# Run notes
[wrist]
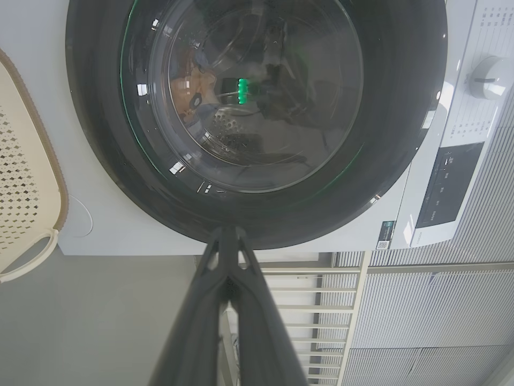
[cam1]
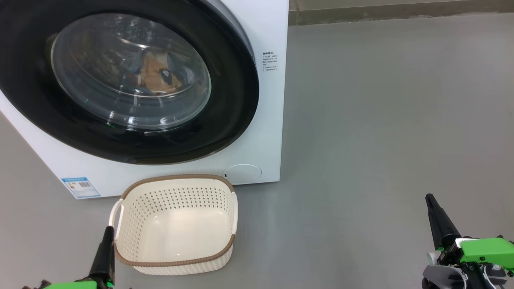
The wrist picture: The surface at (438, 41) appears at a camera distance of 27.3 cm.
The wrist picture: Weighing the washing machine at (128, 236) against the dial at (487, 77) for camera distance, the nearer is the dial.
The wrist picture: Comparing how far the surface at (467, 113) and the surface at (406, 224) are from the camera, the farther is the surface at (406, 224).
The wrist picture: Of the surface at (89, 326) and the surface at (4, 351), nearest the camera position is the surface at (4, 351).
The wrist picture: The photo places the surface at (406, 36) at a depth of 28.1 cm.
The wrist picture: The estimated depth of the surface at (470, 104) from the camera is 35.3 cm.
